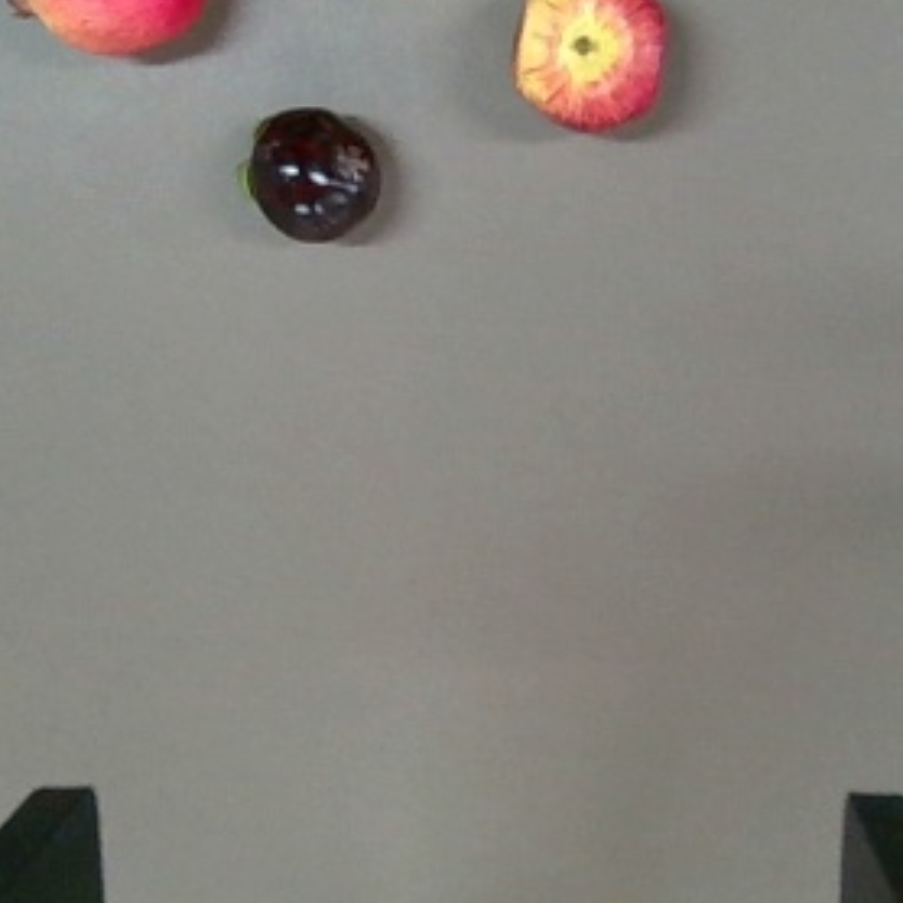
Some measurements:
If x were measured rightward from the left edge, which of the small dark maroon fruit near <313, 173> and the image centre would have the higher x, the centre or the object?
The centre
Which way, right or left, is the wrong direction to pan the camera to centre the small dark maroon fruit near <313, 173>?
Right
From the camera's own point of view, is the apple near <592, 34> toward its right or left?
Right
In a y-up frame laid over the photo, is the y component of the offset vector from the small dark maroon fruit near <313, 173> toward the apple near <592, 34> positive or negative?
Positive
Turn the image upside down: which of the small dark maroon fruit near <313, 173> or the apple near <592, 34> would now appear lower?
The apple
